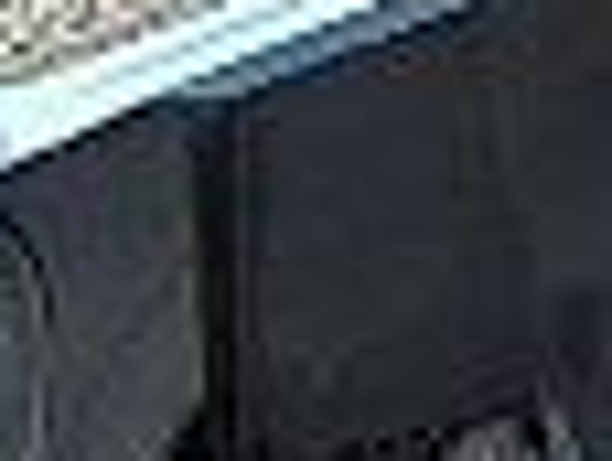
point x=177, y=112 z-depth: 57.4 centimetres
point x=477, y=48 depth estimate: 52.3 centimetres
spatial distance point x=348, y=219 to point x=477, y=48: 12.1 centimetres
distance camera to point x=338, y=198: 53.8 centimetres
real distance point x=187, y=219 to point x=220, y=412: 11.1 centimetres
